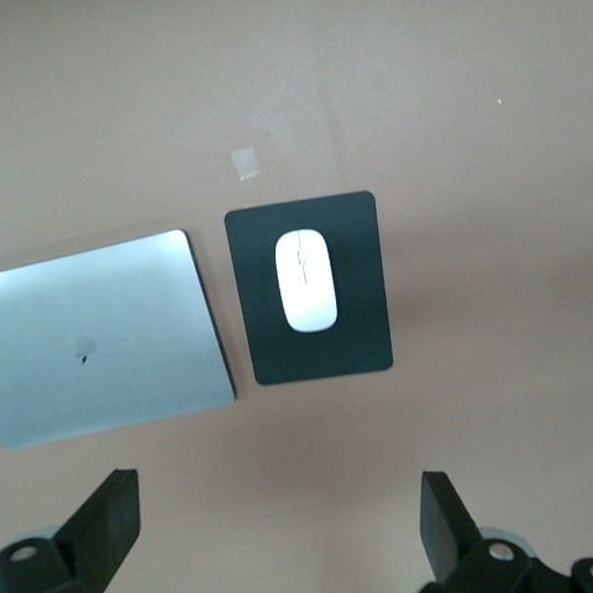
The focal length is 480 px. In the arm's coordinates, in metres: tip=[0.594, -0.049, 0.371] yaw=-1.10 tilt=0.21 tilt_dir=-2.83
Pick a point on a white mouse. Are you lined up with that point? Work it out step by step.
White mouse: pixel (305, 284)
Spot straight below the gripper: (312, 260)
Offset right in the picture ≈ -0.007 m
Offset up in the picture ≈ -0.025 m
Picture right, in the arm's axes = (cos(yaw), sin(yaw)) = (cos(-1.10), sin(-1.10)) = (0.454, -0.891)
Picture up, in the arm's axes = (-sin(yaw), cos(yaw)) = (0.891, 0.454)
Move = offset right · picture right + offset up · picture up = -0.007 · (0.454, -0.891) + (-0.025) · (0.891, 0.454) = (-0.025, -0.005) m
Target = tip + move = (0.594, -0.049) + (-0.025, -0.005) = (0.569, -0.054) m
Length of the move = √((-0.025)² + (-0.005)²) = 0.025 m
Lined up (within 0.02 m)? 0.025 ≥ 0.02, so no
